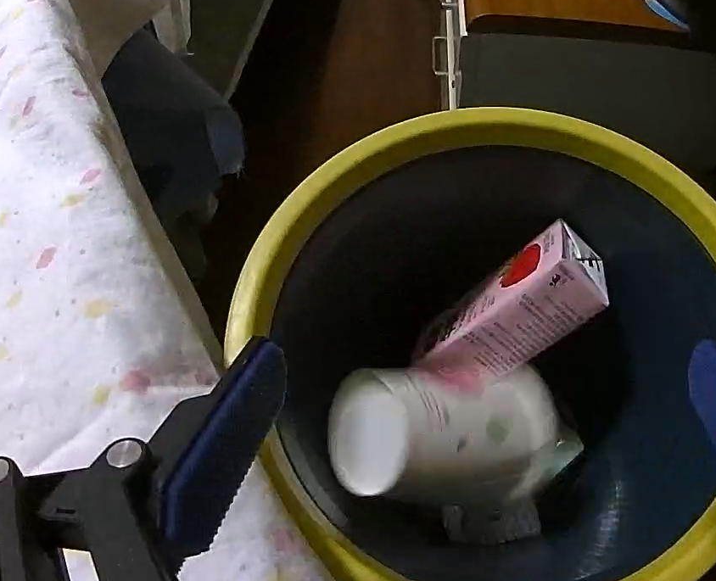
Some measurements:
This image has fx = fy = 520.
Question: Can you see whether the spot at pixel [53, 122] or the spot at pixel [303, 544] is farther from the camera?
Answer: the spot at pixel [53, 122]

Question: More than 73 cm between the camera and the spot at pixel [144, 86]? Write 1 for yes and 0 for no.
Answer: 0

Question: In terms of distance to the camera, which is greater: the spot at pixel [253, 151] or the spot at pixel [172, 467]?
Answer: the spot at pixel [253, 151]

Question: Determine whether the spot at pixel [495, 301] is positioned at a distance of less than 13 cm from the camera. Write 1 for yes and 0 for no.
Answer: 0

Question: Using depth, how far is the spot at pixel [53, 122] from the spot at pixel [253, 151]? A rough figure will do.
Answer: 104 cm

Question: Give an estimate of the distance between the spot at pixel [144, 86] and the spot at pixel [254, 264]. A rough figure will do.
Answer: 25 cm

